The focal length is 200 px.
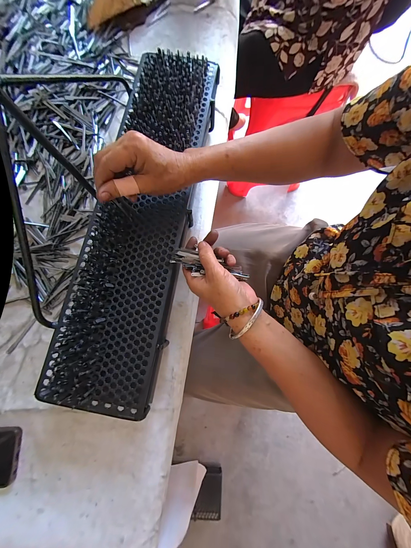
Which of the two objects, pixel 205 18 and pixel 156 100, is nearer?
pixel 156 100

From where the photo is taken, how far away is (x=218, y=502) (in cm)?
76.6

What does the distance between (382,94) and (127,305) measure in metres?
0.38

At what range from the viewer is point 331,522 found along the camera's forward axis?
2.645ft

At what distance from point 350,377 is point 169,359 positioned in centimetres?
24.6

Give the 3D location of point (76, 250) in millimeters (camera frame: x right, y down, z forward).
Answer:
(-238, -44, 368)

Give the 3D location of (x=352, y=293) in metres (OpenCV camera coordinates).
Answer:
(0.156, 0.020, 0.212)

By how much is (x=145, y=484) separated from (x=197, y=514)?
739 millimetres

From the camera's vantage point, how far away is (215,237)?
283 millimetres

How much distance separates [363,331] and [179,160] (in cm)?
27.8

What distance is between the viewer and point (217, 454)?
0.82 m

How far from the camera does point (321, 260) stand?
1.065 feet

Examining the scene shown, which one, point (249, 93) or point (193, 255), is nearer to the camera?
point (193, 255)

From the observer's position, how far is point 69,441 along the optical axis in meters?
0.31

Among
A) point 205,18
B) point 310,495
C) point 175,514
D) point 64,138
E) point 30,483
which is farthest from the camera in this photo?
point 310,495

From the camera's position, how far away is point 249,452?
831 mm

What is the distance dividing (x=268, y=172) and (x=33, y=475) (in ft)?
1.90

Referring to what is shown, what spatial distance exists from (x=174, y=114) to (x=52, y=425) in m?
0.54

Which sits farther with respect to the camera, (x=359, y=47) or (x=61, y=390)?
(x=359, y=47)

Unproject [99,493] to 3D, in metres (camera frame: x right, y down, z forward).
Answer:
(-0.159, 0.329, 0.299)

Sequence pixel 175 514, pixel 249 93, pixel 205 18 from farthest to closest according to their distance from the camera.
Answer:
pixel 249 93
pixel 205 18
pixel 175 514

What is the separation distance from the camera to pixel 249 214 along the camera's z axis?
1.05 metres

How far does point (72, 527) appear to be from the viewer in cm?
29.0
